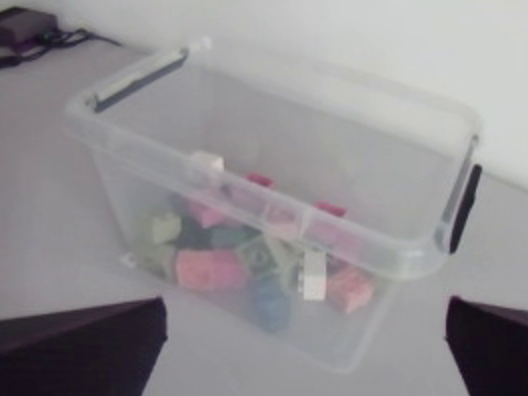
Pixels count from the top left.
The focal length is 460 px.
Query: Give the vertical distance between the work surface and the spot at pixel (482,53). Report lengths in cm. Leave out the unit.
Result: 15.7
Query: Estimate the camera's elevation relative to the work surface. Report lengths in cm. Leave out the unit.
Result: 33.3
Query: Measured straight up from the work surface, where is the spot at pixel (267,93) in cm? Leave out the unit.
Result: 13.9
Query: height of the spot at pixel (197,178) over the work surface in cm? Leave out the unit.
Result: 17.1
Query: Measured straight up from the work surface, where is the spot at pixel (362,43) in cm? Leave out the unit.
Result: 12.0
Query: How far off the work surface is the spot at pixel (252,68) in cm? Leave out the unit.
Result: 16.0
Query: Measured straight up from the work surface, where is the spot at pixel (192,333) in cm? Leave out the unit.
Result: 0.0
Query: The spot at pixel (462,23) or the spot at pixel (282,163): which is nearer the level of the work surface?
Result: spot at pixel (282,163)
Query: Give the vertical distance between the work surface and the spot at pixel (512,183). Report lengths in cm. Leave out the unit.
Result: 0.0
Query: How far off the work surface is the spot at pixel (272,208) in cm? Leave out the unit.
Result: 17.3
